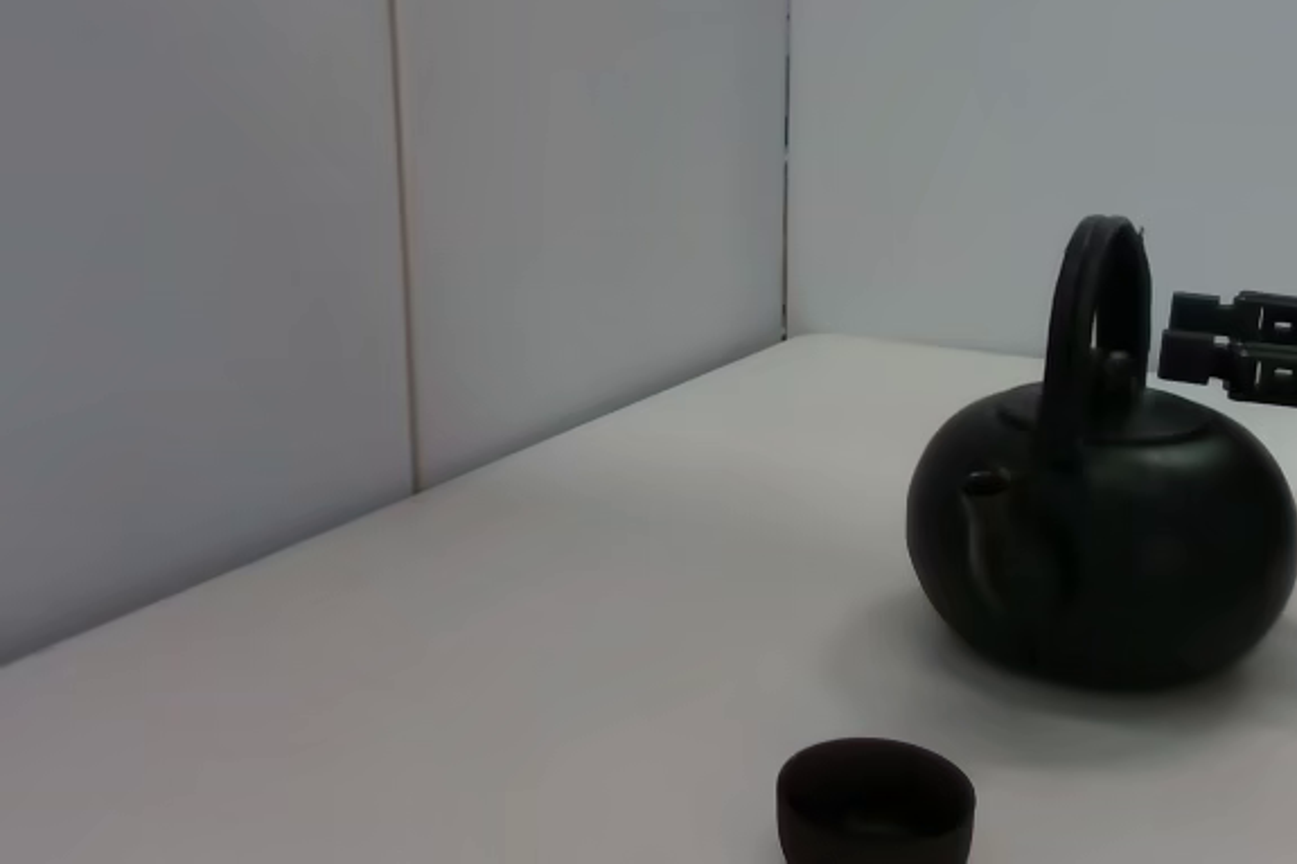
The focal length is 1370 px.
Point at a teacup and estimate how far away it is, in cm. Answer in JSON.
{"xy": [878, 801], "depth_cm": 39.1}
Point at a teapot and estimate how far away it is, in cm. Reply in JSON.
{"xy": [1106, 544], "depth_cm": 43.8}
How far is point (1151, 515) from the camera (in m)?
0.440
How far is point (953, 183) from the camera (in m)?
0.952
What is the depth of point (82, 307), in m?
0.513
